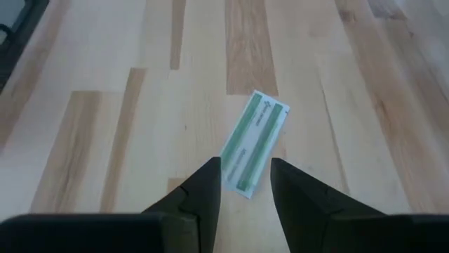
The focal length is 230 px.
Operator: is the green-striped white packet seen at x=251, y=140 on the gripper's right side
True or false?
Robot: True.
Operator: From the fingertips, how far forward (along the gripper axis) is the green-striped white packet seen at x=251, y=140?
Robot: About 7.3 cm.
